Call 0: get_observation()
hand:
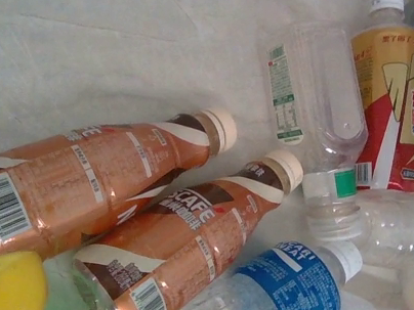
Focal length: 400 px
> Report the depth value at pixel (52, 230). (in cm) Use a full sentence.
In this image, the depth of pixel (52, 230) is roughly 19.5 cm.
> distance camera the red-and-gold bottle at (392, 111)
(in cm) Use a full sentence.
In this image, the depth of the red-and-gold bottle at (392, 111) is roughly 30.0 cm.
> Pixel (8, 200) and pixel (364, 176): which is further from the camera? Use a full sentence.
When pixel (8, 200) and pixel (364, 176) are compared by camera distance, the farther is pixel (364, 176).
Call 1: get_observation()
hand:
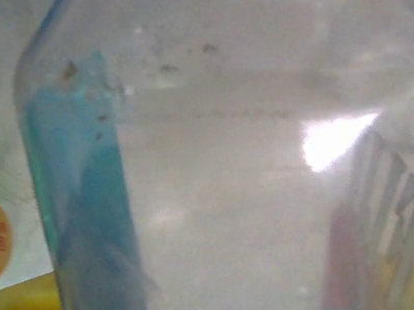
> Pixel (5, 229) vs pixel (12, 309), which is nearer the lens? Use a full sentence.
Between pixel (5, 229) and pixel (12, 309), the one closer to the camera is pixel (12, 309).
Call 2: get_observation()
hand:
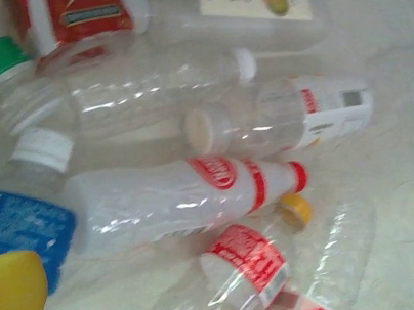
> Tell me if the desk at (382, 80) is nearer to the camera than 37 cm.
no
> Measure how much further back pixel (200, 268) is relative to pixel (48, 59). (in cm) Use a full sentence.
With pixel (48, 59) set to zero depth, pixel (200, 268) sits at 4.0 cm.
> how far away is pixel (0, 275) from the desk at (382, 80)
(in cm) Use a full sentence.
A straight line from the desk at (382, 80) to pixel (0, 275) would be 50.6 cm long.
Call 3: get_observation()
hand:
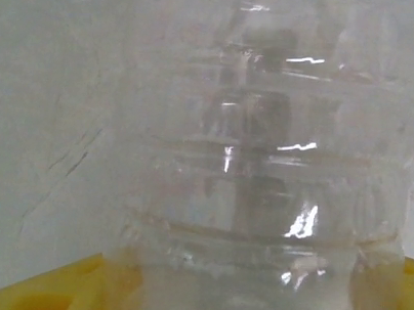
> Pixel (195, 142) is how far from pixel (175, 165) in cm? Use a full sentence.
The direct distance between pixel (175, 165) and pixel (195, 142) works out to 0.8 cm.
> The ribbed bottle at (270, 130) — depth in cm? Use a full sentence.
The depth at the ribbed bottle at (270, 130) is 11.3 cm.
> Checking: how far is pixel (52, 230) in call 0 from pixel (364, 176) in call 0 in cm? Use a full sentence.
Pixel (364, 176) in call 0 lies at a distance from pixel (52, 230) in call 0 of about 22.1 cm.
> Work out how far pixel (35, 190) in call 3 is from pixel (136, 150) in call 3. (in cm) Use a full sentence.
The segment joining pixel (35, 190) in call 3 and pixel (136, 150) in call 3 has a length of 3.3 cm.
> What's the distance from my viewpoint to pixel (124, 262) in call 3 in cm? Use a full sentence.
Pixel (124, 262) in call 3 has a depth from the camera of 8.6 cm.
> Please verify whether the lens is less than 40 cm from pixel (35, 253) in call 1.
yes
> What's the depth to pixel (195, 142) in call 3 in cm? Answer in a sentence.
The camera's distance to pixel (195, 142) in call 3 comes out to 11.6 cm.
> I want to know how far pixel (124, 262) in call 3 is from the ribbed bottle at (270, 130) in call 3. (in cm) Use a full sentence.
The distance separating pixel (124, 262) in call 3 and the ribbed bottle at (270, 130) in call 3 is roughly 5.2 cm.
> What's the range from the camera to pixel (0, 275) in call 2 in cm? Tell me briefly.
The depth of pixel (0, 275) in call 2 is 8.3 cm.
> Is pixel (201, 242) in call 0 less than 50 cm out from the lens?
yes
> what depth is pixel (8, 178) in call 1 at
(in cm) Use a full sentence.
Pixel (8, 178) in call 1 has a depth from the camera of 16.3 cm.
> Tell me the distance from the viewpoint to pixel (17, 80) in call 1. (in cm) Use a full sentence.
The camera is separated from pixel (17, 80) in call 1 by 14.7 cm.
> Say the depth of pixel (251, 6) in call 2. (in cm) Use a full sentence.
From the lens, pixel (251, 6) in call 2 is about 32.6 cm away.
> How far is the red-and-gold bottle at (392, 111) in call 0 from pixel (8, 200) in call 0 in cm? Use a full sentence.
The distance from the red-and-gold bottle at (392, 111) in call 0 to pixel (8, 200) in call 0 is 26.3 cm.
